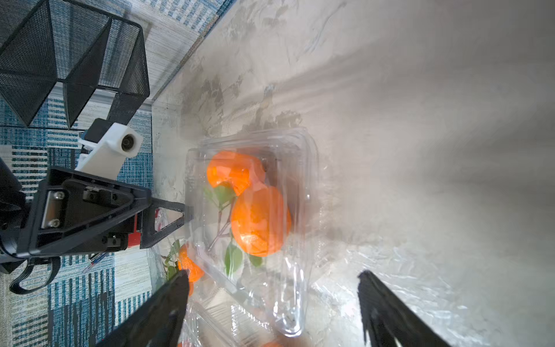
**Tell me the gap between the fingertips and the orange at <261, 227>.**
9 centimeters

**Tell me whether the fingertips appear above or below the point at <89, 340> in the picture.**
above

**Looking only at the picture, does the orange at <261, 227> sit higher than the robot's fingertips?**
yes

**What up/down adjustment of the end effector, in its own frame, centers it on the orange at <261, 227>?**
down 4 centimeters

